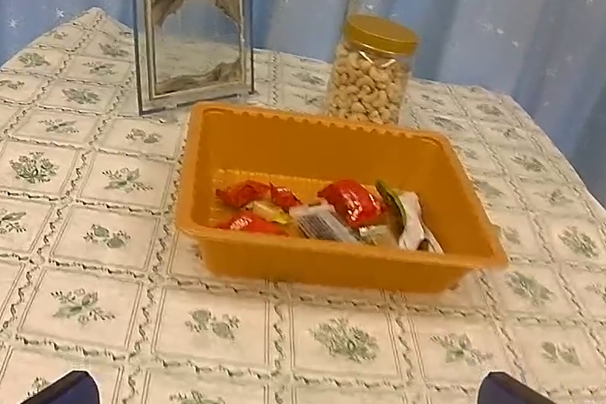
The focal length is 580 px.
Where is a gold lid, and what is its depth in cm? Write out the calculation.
Location: (381, 35)
Edge pixels: (344, 23), (417, 45)
Span in pixels = √((417 − 344)² + (45 − 23)²) = 76 px
Physical span ≈ 9.2 cm
Depth = focal length × physical span ÷ span in pixels = 580 × 9.2 ÷ 76 = 70.2 cm
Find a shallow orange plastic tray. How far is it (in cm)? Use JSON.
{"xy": [220, 149], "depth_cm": 59.2}
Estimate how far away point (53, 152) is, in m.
0.572
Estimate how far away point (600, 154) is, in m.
1.106
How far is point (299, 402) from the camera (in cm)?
39.3
